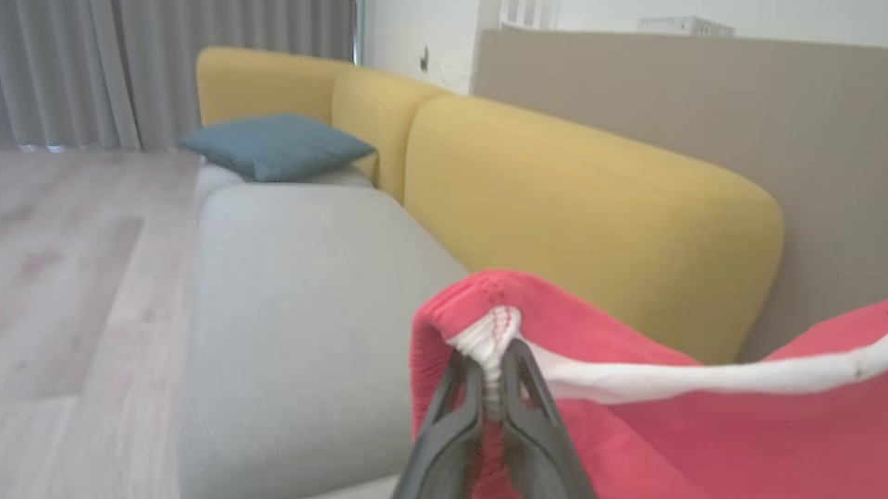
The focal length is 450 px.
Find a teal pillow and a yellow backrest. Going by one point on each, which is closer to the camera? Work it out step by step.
Teal pillow: at (281, 147), depth ≈ 145.0 cm
Yellow backrest: at (552, 200), depth ≈ 83.4 cm
Depths: 83.4 < 145.0
Closer: yellow backrest
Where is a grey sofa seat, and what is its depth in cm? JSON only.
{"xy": [323, 267], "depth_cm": 89.1}
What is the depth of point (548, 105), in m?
1.33
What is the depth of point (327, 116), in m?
2.44
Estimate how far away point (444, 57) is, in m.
1.90
